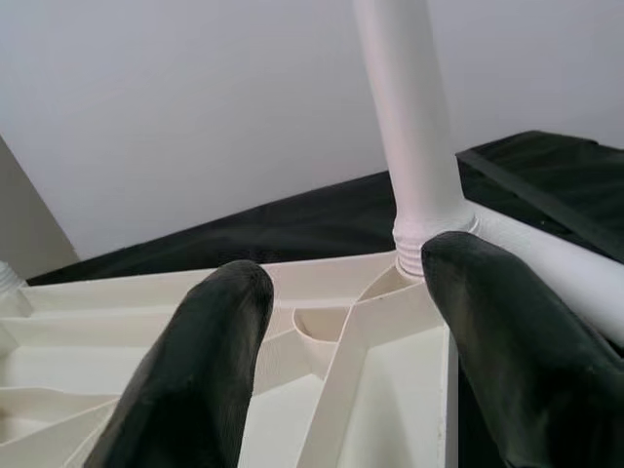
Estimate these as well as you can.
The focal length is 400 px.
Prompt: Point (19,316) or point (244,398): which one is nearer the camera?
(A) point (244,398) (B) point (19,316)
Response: A

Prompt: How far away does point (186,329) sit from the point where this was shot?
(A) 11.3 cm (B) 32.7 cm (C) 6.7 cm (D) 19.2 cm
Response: C

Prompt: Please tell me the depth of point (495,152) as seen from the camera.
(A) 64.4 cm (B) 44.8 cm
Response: B

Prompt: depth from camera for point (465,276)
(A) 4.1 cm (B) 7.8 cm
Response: B

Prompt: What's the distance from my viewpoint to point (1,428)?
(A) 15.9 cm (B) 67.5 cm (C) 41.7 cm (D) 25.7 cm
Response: D

